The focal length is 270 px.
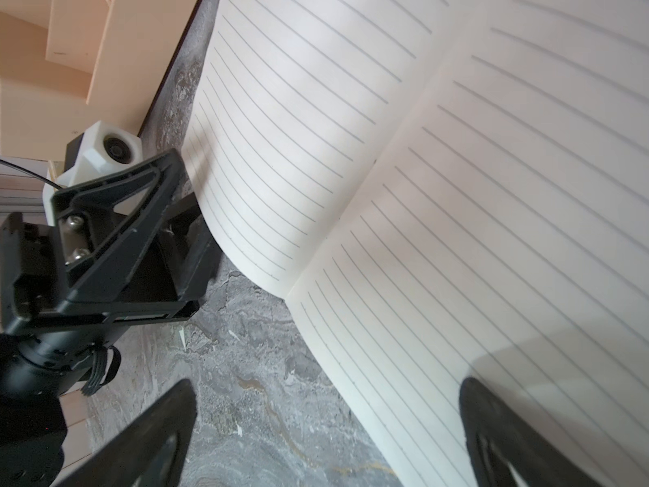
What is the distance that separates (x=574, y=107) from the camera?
0.250 ft

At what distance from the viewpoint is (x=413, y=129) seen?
104 mm

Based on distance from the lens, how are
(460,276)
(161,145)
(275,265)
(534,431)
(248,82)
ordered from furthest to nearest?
(161,145) > (275,265) > (248,82) > (460,276) > (534,431)

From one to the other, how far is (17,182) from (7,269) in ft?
2.65

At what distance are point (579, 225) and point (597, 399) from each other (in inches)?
1.89

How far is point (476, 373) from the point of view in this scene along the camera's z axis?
0.10 m

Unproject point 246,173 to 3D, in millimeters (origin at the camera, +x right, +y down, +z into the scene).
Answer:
(-41, -34, 142)

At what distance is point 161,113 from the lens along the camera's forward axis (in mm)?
252

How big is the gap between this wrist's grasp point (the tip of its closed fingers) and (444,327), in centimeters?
4.9

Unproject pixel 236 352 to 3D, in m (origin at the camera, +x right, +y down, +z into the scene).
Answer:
(-0.063, 0.074, 0.199)

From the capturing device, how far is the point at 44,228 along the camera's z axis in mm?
153

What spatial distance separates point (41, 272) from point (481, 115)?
0.671 ft

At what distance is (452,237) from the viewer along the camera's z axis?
0.329ft

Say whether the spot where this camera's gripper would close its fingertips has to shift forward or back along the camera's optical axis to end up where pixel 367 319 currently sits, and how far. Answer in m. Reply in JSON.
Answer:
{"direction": "forward", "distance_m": 0.031}

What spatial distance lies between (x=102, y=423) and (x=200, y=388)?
0.40 meters

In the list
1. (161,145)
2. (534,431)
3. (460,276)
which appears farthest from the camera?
(161,145)

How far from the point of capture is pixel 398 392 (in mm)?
119

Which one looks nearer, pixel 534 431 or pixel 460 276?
pixel 534 431

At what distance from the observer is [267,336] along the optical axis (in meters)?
0.18

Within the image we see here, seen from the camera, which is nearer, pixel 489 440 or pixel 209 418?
pixel 489 440

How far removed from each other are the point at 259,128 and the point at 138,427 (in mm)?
113

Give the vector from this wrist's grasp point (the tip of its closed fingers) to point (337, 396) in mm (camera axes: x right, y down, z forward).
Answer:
(4, 24, 47)

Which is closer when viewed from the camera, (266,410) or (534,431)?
(534,431)

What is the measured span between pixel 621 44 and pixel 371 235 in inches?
3.51

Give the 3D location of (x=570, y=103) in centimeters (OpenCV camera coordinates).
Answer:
(7.1, -3.8, 7.7)

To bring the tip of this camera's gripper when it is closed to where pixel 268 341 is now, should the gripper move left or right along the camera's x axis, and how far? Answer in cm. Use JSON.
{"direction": "left", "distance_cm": 3.8}

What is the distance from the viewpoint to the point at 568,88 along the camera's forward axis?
0.252 feet
